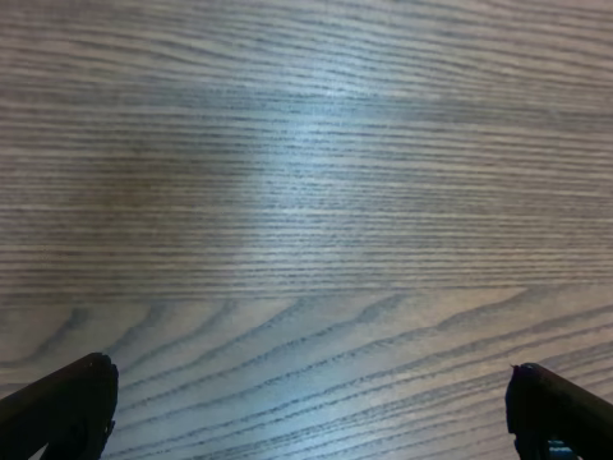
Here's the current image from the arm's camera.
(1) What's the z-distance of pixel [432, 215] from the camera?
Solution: 0.197 meters.
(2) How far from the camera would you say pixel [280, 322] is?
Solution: 0.189 meters.
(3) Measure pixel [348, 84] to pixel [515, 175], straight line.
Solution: 0.095 meters.
